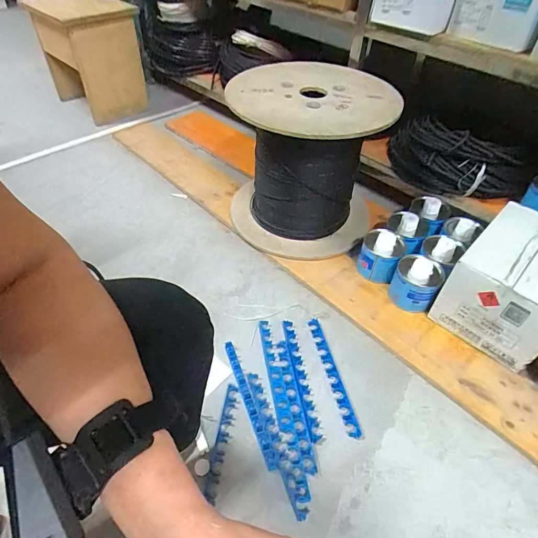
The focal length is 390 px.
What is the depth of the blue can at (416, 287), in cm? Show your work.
Endpoints: (429, 258), (400, 309)
Actual span ≈ 12.9 cm
Span in the image = √((429 - 400)² + (309 - 258)²) = 59 px
Depth = focal length × actual span / span in the image = 390 × 12.9 / 59 = 85.3 cm
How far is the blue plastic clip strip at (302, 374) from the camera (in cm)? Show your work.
Endpoints: (285, 320), (317, 443)
Actual span ≈ 25.0 cm
Span in the image = √((317 - 285)² + (443 - 320)²) = 127 px
Depth = focal length × actual span / span in the image = 390 × 25.0 / 127 = 76.8 cm
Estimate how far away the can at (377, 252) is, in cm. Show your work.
Endpoints: (391, 231), (366, 279)
Actual span ≈ 12.9 cm
Span in the image = √((391 - 366)² + (279 - 231)²) = 54 px
Depth = focal length × actual span / span in the image = 390 × 12.9 / 54 = 93.2 cm
